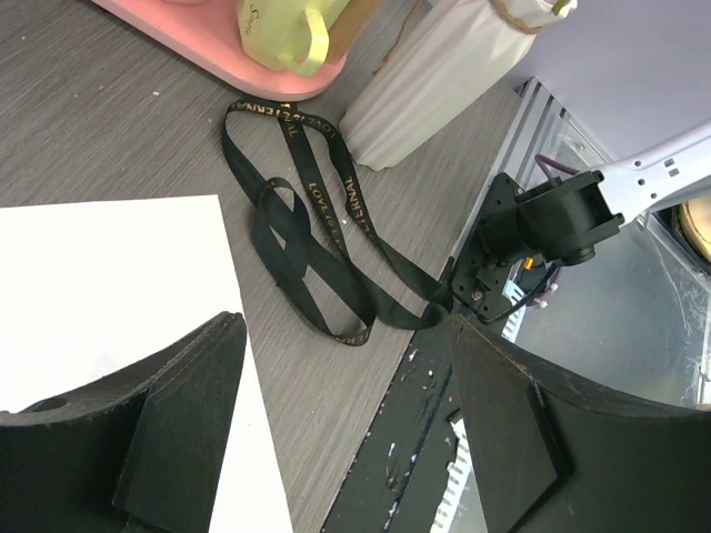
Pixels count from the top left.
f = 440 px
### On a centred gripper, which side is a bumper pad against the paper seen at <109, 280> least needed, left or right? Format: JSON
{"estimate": "right"}

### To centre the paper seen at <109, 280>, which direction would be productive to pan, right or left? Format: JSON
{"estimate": "left"}

